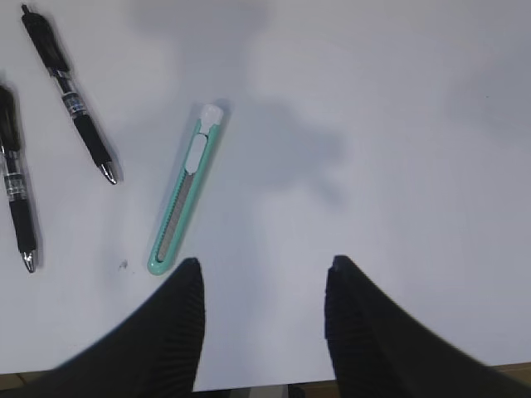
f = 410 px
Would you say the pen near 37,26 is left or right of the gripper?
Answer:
Left.
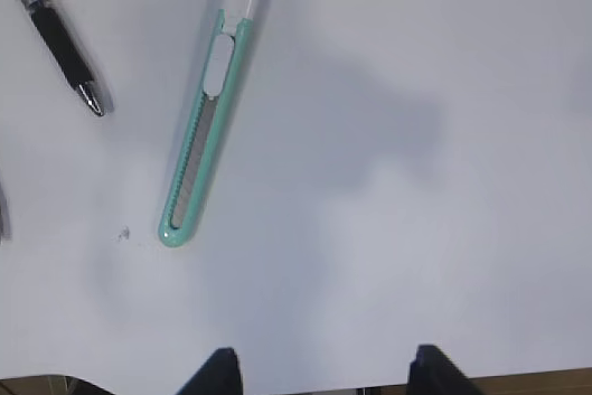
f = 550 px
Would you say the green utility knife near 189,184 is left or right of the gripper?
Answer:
Left.
